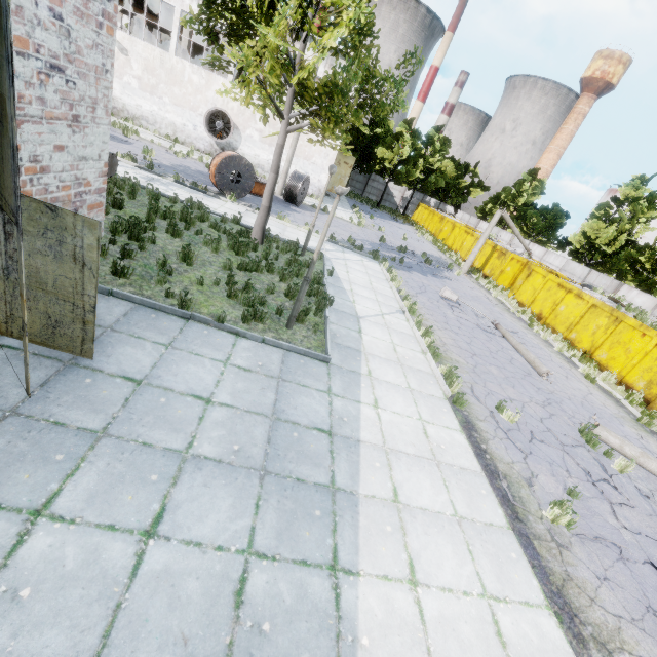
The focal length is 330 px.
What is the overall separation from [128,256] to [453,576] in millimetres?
8670

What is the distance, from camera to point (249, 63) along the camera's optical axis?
859cm

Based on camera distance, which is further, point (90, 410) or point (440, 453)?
point (440, 453)

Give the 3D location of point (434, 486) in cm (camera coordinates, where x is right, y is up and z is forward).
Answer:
(171, -254, 529)

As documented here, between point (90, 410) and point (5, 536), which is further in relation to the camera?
point (90, 410)

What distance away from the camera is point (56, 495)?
10.7ft

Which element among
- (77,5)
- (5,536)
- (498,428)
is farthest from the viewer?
(498,428)

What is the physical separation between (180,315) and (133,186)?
7709mm

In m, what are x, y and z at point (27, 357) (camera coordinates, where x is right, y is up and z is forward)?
(-3.31, -0.32, 3.61)

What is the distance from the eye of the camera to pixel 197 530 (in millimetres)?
3480

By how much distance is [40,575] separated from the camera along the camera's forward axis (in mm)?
2756

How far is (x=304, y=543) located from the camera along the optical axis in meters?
3.77

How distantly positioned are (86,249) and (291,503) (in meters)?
3.96

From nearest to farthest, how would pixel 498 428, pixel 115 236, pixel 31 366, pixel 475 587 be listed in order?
pixel 475 587 < pixel 31 366 < pixel 498 428 < pixel 115 236

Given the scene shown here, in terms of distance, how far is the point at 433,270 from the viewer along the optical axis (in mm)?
21000

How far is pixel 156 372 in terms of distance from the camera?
5.12 m

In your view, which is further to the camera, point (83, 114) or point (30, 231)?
point (83, 114)

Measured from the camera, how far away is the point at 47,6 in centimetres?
484

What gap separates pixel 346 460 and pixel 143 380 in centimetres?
329

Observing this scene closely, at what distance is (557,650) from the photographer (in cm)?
382

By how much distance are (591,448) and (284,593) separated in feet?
29.1

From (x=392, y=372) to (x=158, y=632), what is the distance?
242 inches

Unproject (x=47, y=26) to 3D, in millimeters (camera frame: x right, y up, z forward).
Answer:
(-4220, 4544, 4938)
